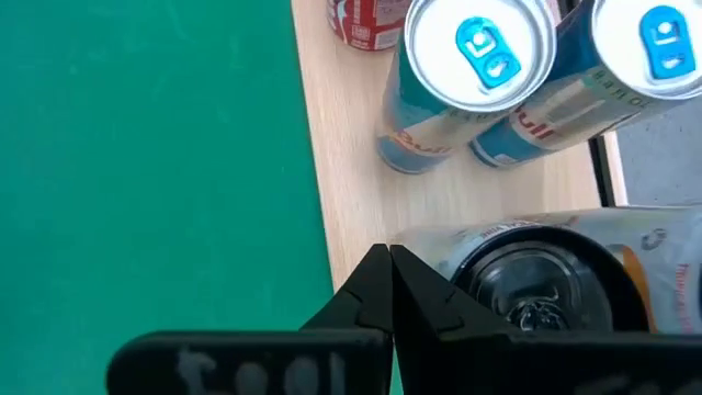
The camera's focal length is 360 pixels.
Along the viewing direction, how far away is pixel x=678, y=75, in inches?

About 4.8 in

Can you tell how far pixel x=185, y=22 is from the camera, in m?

About 0.303 m

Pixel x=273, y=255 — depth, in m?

About 0.288 m

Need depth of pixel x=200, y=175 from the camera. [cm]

About 29.3 cm

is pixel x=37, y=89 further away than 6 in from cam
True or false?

True

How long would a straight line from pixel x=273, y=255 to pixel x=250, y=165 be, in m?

About 0.077 m

